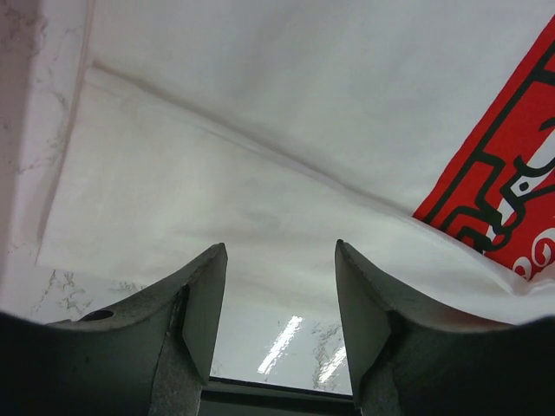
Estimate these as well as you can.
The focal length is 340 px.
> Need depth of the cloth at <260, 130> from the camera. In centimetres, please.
20 centimetres
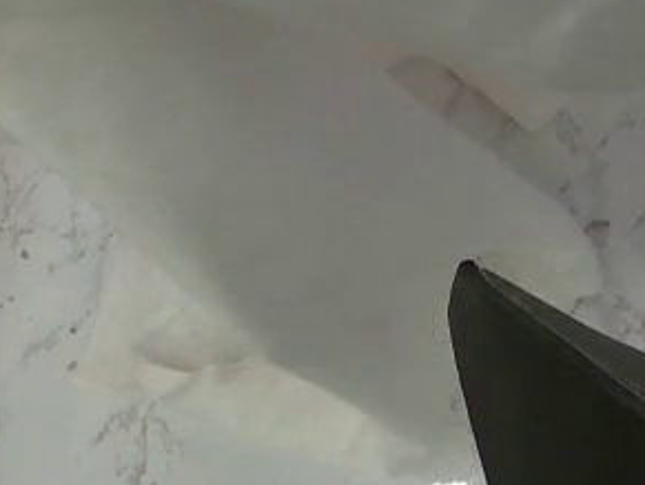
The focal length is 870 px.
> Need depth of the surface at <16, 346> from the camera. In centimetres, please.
60 centimetres
